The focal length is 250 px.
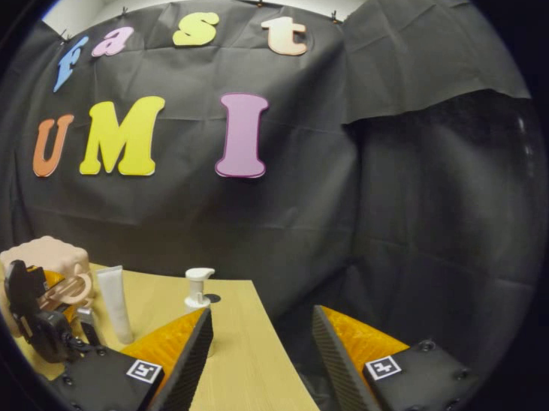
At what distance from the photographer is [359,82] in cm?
84.3

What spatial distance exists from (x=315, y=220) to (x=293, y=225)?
0.089 meters

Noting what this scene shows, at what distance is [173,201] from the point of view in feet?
2.641

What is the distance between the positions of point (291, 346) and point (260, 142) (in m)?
0.978

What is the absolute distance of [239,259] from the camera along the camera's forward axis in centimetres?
86.7

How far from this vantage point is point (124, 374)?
0.054 meters

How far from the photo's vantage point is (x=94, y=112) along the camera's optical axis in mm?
696

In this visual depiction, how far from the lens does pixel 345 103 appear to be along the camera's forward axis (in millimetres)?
921

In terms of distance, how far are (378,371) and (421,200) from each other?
71.9 centimetres

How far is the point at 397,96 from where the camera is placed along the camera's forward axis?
683 mm

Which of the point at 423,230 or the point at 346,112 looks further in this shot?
the point at 346,112

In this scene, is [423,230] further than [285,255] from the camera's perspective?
No

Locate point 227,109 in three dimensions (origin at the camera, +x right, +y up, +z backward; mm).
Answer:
(-164, 396, -821)

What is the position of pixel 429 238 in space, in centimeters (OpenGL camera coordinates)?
(45.5, -10.0, -61.4)

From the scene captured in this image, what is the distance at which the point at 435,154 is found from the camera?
59.9cm

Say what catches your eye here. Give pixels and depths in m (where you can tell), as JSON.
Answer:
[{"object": "desk", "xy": [246, 395], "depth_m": 0.292}, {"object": "suitcase", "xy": [43, 259]}]

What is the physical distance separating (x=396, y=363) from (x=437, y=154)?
2.355 feet
